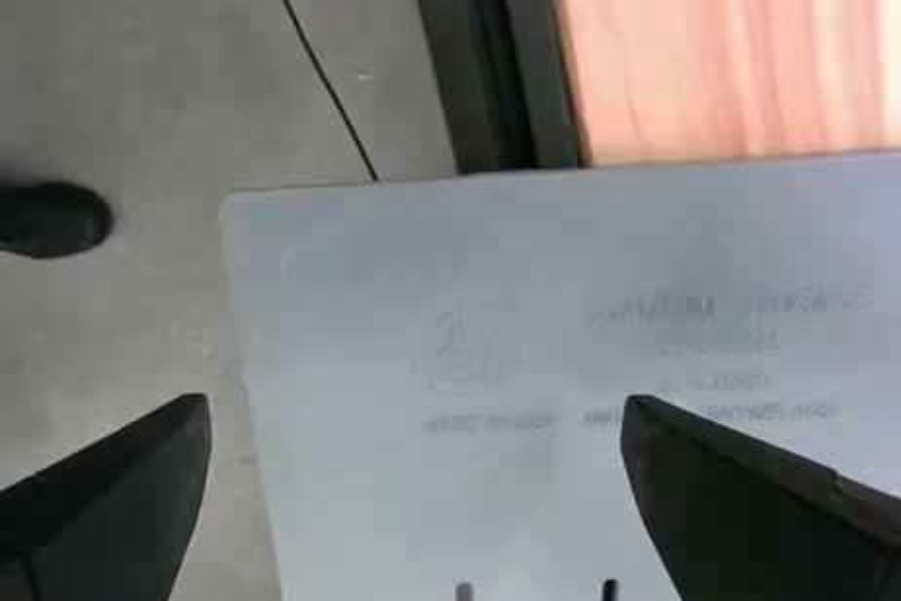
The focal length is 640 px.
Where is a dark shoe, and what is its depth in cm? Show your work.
Pixel: (43, 221)
Edges: (6, 250), (12, 185)
Apparent span = sqrt((12 - 6)^2 + (250 - 185)^2) = 65 px
Real span: about 9.5 cm
Distance = focal length * real span / apparent span = 640 * 9.5 / 65 = 93.5 cm
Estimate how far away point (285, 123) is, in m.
0.909
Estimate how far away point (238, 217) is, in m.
0.110
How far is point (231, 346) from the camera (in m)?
1.039
